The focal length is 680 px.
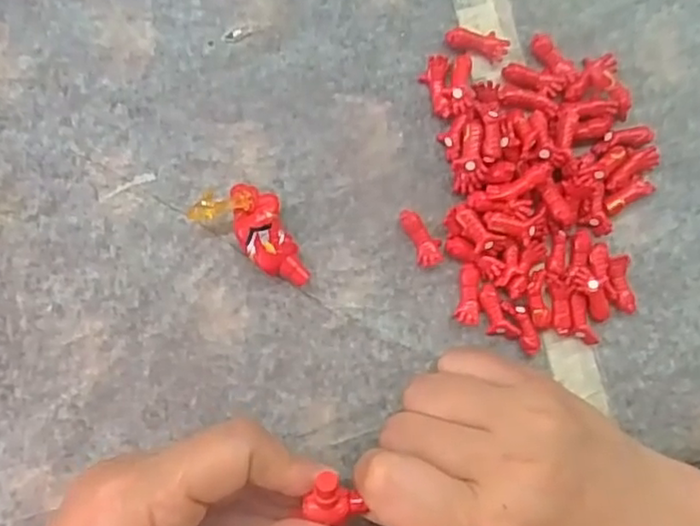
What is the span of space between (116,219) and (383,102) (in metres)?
0.109

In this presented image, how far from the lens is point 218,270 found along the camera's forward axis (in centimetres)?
25.4

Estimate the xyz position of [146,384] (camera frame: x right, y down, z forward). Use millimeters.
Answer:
(-76, 46, 253)

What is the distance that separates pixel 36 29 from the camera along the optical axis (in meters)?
0.246

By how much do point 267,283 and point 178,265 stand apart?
3.4 cm

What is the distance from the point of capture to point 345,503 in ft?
0.722

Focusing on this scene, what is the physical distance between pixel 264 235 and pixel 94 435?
3.91 inches

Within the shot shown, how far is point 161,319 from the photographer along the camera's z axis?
25.3 centimetres

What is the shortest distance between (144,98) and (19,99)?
45 mm

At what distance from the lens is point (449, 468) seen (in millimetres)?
214

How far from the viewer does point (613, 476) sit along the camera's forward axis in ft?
0.742

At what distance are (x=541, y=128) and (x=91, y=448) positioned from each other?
0.670 ft

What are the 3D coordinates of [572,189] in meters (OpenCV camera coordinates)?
(0.082, -0.027, 0.249)

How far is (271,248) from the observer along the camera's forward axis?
0.789ft

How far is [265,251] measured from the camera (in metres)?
0.242

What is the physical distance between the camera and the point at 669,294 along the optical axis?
263mm

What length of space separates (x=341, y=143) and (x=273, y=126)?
0.086 ft

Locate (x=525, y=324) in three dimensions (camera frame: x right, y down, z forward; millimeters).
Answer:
(66, 23, 255)
